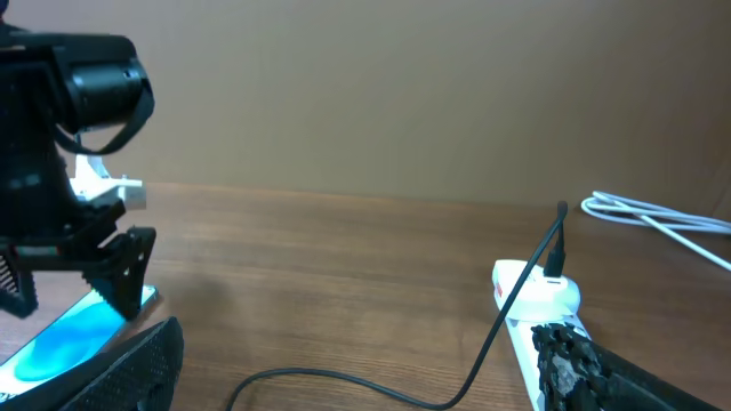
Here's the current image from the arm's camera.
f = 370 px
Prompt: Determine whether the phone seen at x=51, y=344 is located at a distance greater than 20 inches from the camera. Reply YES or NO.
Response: NO.

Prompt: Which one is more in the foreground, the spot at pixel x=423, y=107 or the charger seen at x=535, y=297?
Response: The charger seen at x=535, y=297.

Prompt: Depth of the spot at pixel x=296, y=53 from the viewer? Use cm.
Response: 56.0 centimeters.

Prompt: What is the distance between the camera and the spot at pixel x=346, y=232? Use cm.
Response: 52.8 centimeters.

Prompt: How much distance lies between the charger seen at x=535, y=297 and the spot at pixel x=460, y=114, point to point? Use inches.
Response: 13.2 inches.

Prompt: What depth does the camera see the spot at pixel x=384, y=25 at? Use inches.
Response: 21.0 inches.

